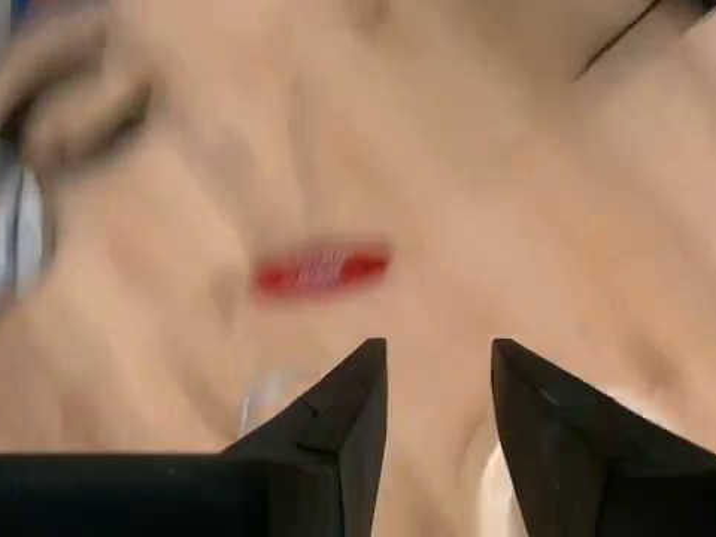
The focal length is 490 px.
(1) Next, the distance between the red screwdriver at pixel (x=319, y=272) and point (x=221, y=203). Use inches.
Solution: Somewhere around 2.7 in.
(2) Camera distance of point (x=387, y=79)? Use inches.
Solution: 11.2 in or so.
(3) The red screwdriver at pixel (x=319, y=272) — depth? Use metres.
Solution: Its depth is about 0.259 m.
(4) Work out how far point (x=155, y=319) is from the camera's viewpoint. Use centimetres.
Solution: Roughly 26.8 cm.
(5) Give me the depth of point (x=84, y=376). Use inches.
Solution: Estimated at 10.4 in.
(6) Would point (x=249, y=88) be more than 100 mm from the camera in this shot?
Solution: Yes
